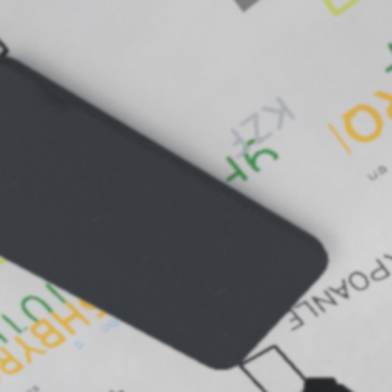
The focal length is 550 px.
What distance is there between the surface at x=261, y=332 and the phone at x=114, y=217? Report lengths in cm. Leave out the unit. Answer: 8.4
Report the depth value at the surface at x=114, y=67. Report lengths in cm. Leave out the unit. Answer: 20.0
Which has the larger distance to the camera, the phone at x=114, y=217 or the surface at x=31, y=349? Answer: surface at x=31, y=349
What's the camera's distance to the surface at x=261, y=332? Report lengths in cm. Leave out the unit. Answer: 25.1
If you stretched a string from the surface at x=114, y=67 straight to the surface at x=235, y=14, how long would it be? Report lengths in cm. Leave out the unit. Answer: 4.8
